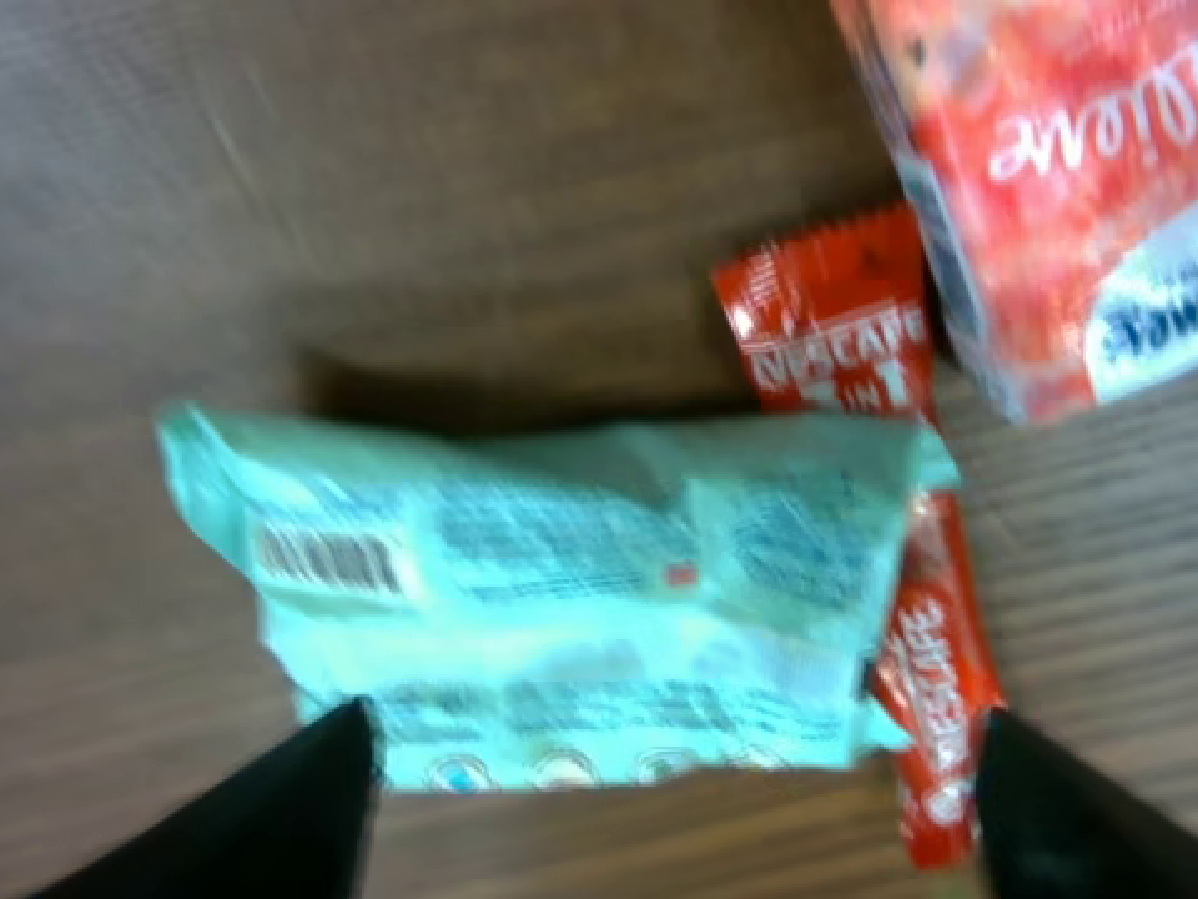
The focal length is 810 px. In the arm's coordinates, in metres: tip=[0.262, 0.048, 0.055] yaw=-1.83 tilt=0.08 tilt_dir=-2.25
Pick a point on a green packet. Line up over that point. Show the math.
Green packet: pixel (590, 598)
Going straight down, the gripper lands at: (655, 555)
Offset right in the image ≈ -0.011 m
Offset up in the image ≈ -0.008 m
Image right, in the arm's axes = (cos(yaw), sin(yaw)) = (cos(-1.83), sin(-1.83)) = (-0.256, -0.967)
Image up, in the arm's axes = (-sin(yaw), cos(yaw)) = (0.967, -0.256)
Move = offset right × image right + offset up × image up = -0.011 × (-0.256, -0.967) + (-0.008) × (0.967, -0.256) = (-0.005, 0.013) m
New position = tip + move = (0.262, 0.048) + (-0.005, 0.013) = (0.257, 0.061) m
Length of the move = √((-0.005)² + 0.013²) = 0.014 m
Lined up before moving (within 0.02 m)? 0.014 < 0.02, so yes
